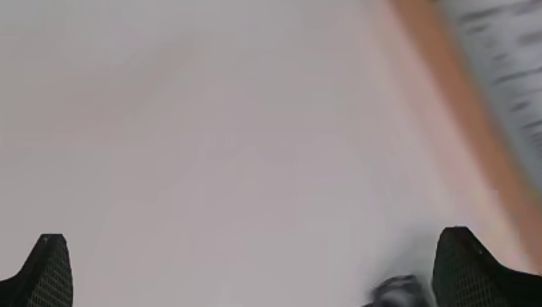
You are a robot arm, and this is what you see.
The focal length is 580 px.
Say whether the spot at column 524, row 223 is located less than 0.2 m from the camera that shot this.
no
Find how much deeper the spot at column 323, row 12 is than the spot at column 291, row 238 in this image. (in m) No need to be exact.
~0.09 m
how far apart the spot at column 291, row 238 and the spot at column 389, row 196
(in m) No need to be exact.
~0.08 m
What's the camera depth reading for the spot at column 477, row 134, in m? No need to be exact.
~0.43 m
Need depth of the spot at column 94, row 173 from the camera. (in m) No need to be exact.
~0.41 m
From the camera, how far is the spot at column 279, row 178, in m? No need to be exact.
~0.42 m
Is the spot at column 389, row 196 less than 0.7 m out from the lens?
yes
